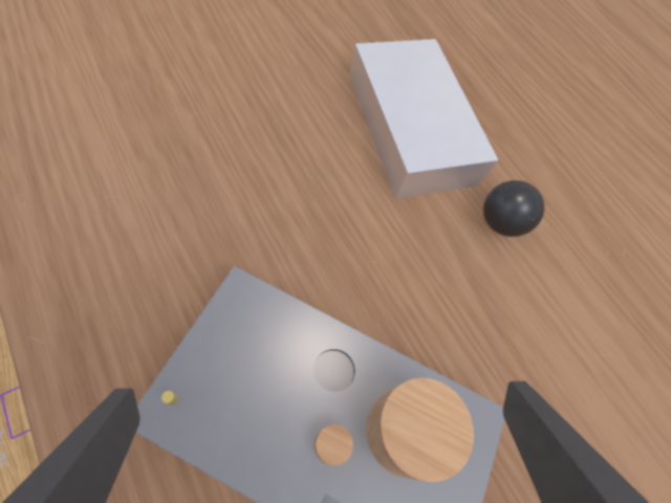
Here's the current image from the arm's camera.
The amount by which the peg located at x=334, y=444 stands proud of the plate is 10 mm.
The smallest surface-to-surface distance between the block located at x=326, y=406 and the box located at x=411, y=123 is 118 mm.
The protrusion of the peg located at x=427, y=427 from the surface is 34 mm.
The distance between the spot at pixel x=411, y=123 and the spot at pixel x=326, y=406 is 214 mm.
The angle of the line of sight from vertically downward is 27°.
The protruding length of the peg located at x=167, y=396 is 12 mm.
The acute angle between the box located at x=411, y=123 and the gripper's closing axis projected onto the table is 76°.
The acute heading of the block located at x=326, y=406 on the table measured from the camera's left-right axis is 26°.
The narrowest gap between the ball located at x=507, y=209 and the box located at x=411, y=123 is 15 mm.
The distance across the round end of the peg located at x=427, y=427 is 46 mm.
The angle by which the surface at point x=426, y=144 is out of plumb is 90°.
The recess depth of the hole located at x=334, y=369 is 5 mm.
